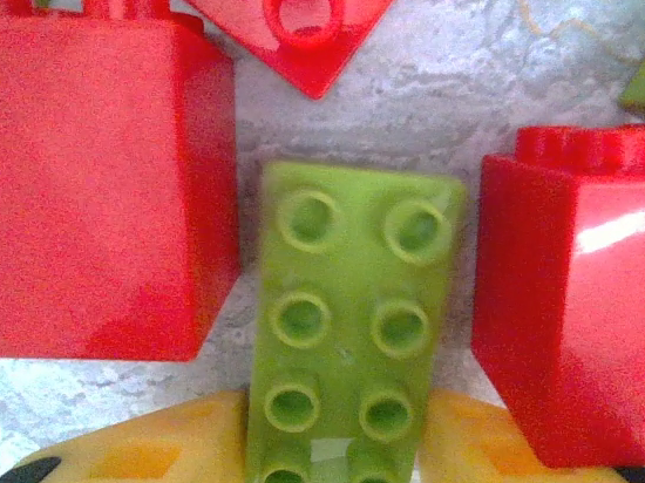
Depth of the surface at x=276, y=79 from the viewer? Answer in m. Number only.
0.076
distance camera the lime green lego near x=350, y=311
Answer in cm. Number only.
7.2
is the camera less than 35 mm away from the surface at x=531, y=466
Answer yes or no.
no
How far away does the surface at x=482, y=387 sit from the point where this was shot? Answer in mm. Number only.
92
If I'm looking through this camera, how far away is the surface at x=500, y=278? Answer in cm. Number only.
7.2
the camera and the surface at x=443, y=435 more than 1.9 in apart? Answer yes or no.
yes
